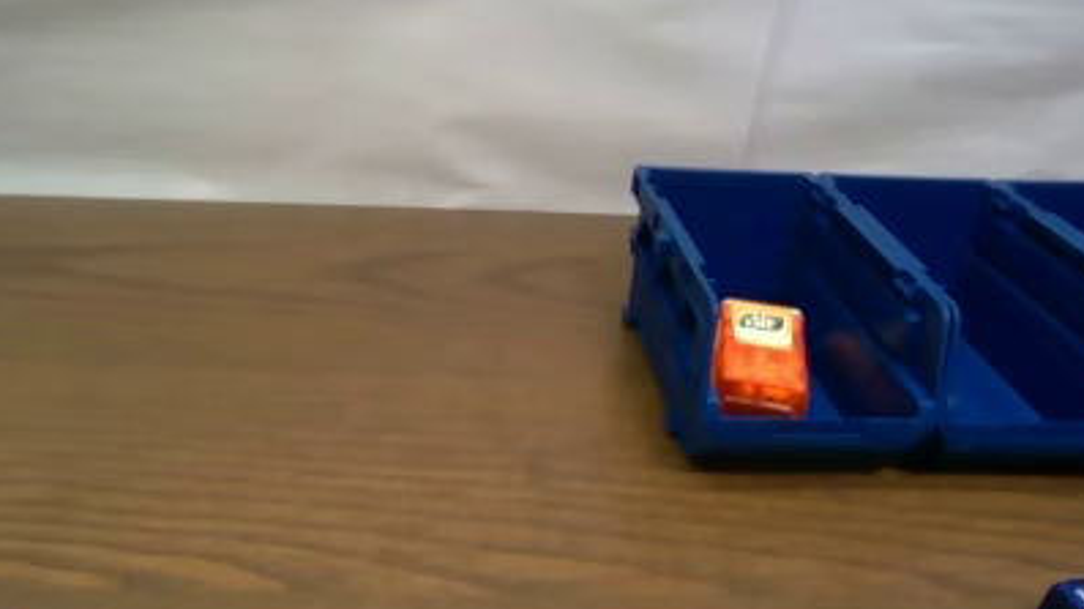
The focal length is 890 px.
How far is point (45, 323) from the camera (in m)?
0.47
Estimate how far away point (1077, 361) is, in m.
0.41
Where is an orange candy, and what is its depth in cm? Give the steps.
Position in the image: (760, 331)
Opposite edges: (713, 355), (806, 360)
Span in the image = √((806 - 713)² + (360 - 355)²) = 93 px
Real span ≈ 4.1 cm
Distance from the camera = focal length × real span / span in the image = 890 × 4.1 / 93 = 39.2 cm
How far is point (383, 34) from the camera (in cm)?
55.7
